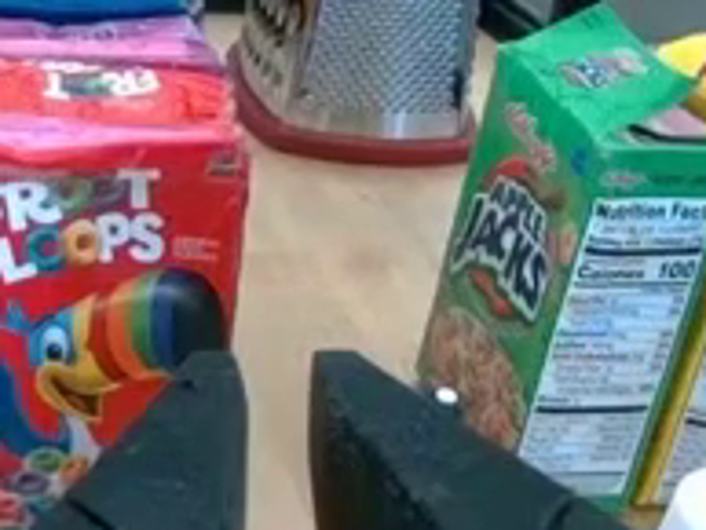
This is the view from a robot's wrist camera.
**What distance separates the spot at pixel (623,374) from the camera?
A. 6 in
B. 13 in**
B. 13 in

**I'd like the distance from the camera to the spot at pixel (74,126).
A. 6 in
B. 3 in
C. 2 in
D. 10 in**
D. 10 in

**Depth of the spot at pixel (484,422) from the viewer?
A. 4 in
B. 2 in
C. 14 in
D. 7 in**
C. 14 in

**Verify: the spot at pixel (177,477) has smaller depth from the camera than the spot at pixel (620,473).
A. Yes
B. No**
A. Yes

